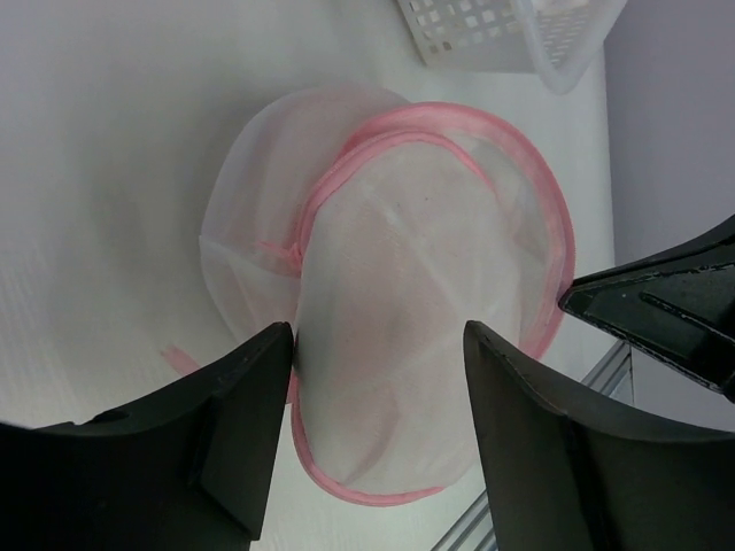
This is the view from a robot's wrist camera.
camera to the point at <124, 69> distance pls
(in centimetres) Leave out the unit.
19.4

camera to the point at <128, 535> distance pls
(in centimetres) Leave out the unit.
6.0

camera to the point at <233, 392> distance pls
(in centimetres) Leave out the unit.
9.2

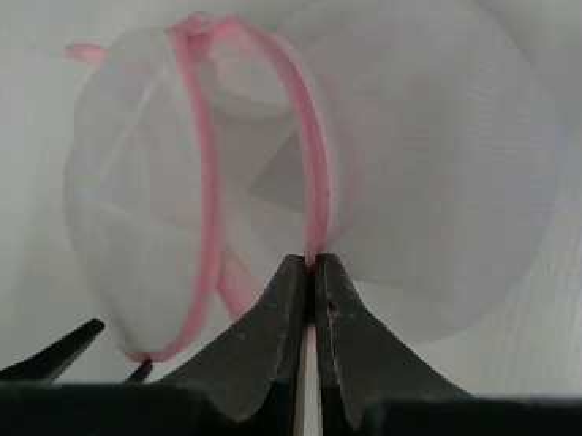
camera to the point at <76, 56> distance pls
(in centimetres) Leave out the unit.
34.7

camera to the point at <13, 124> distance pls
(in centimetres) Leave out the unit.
37.1

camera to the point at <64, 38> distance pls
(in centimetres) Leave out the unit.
35.3

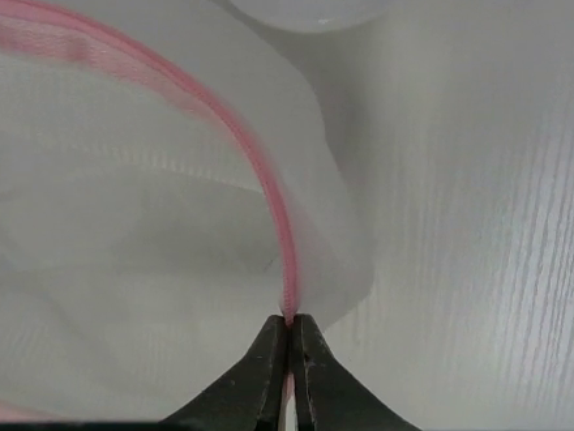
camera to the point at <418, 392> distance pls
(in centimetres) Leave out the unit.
24.8

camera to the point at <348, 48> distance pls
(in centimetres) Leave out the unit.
23.6

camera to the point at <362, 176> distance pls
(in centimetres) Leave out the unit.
24.2

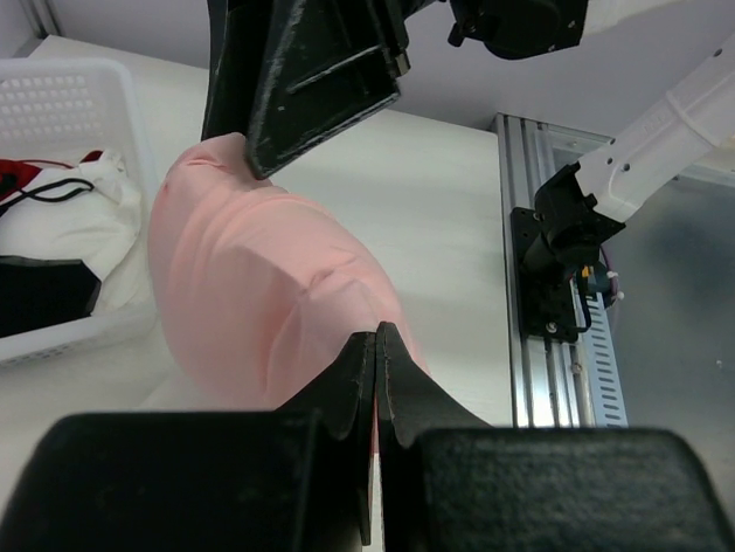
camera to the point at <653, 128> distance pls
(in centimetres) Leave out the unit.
39.7

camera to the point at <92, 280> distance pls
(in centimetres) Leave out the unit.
42.0

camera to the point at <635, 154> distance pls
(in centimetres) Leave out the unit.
41.1

